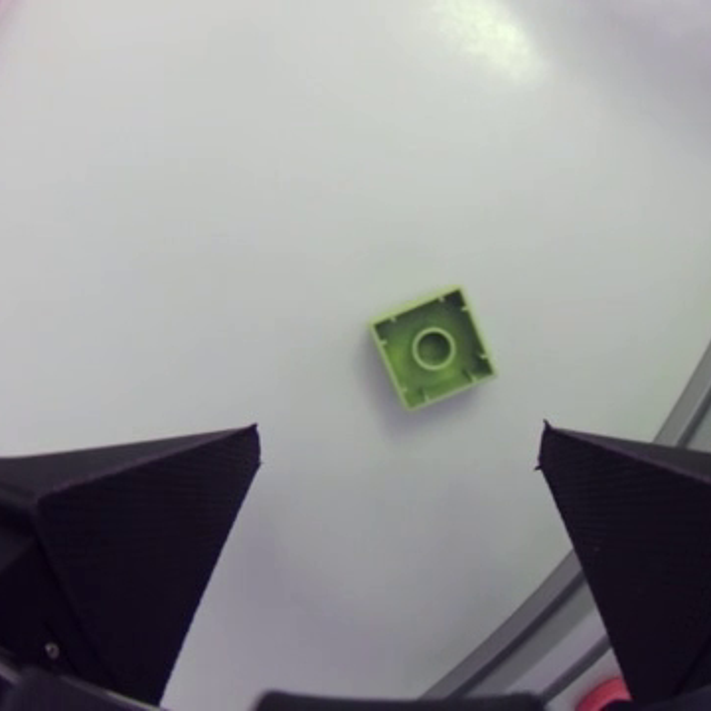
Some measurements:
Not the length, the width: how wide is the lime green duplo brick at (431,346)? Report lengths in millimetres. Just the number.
31
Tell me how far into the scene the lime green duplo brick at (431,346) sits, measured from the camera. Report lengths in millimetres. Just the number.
144
